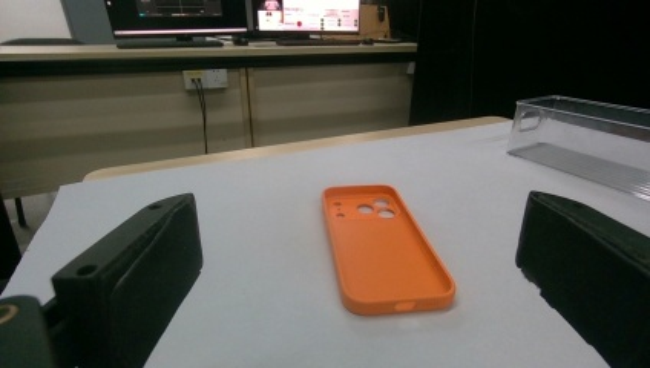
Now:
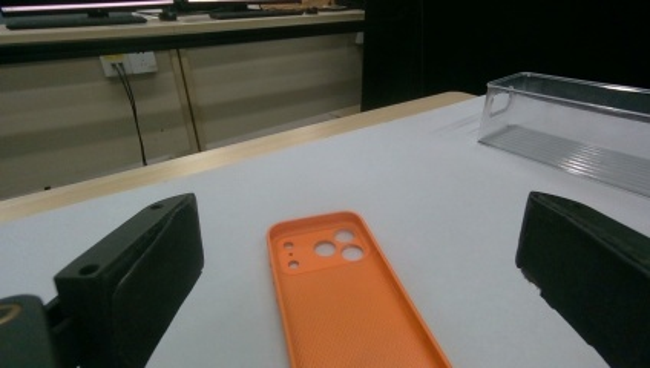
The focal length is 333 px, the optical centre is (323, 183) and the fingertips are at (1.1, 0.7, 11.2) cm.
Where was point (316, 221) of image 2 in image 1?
[360, 190]
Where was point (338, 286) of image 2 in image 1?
[373, 231]
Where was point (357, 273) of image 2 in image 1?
[389, 225]
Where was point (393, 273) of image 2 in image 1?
[416, 226]
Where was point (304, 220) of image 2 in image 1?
[351, 187]
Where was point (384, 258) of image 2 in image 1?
[411, 217]
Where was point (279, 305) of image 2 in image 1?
[329, 234]
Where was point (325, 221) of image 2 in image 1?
[367, 191]
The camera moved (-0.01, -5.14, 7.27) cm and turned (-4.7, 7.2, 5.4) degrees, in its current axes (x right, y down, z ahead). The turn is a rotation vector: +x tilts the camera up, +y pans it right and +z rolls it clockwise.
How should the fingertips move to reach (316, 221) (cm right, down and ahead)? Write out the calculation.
Same point in image 1: (360, 190)
Lens distortion: small
Corrected for the turn = (360, 190) rotated by (4.7, -7.2, -5.4) degrees = (317, 161)
Disparity in y = 161 - 221 = -60 px
Pixels from centre = 161 - 183 = -22 px
Depth = (focal length · move down - pixels from centre · move ahead) / disparity = (333 · (-5.14) - (-22) · 7.27) / (-60) = (-1711.62 - (-159.94)) / (-60) = -1551.68 / (-60) = 25.9 cm
Right of the camera = (x - centre x) · depth / focal length = (316 - 323) · 25.9 / 333 = -0.5 cm
Down from the camera = (y - centre y) · depth / focal length = (221 - 183) · 25.9 / 333 = 3.0 cm
From the fingertips = (right, down, depth) - fingertips = (-0.5, 3.0, 25.9) - (1.1, 0.7, 11.2) = (-1.6, 2.3, 14.7) cm
Would closing now pinch that exact spot? no
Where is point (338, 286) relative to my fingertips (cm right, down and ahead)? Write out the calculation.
Same point in image 1: (373, 231)
Lens distortion: small
Corrected for the turn = (373, 231) rotated by (4.7, -7.2, -5.4) degrees = (334, 200)
Disparity in y = 200 - 286 = -86 px
Pixels from centre = 200 - 183 = 17 px
Depth = (focal length · move down - pixels from centre · move ahead) / disparity = (333 · (-5.14) - 17 · 7.27) / (-86) = (-1711.62 - 123.59) / (-86) = -1835.21 / (-86) = 21.3 cm
Right of the camera = (x - centre x) · depth / focal length = (338 - 323) · 21.3 / 333 = 1.0 cm
Down from the camera = (y - centre y) · depth / focal length = (286 - 183) · 21.3 / 333 = 6.6 cm
From the fingertips = (right, down, depth) - fingertips = (1.0, 6.6, 21.3) - (1.1, 0.7, 11.2) = (-0.1, 5.9, 10.1) cm
Would closing now pinch that exact spot? no
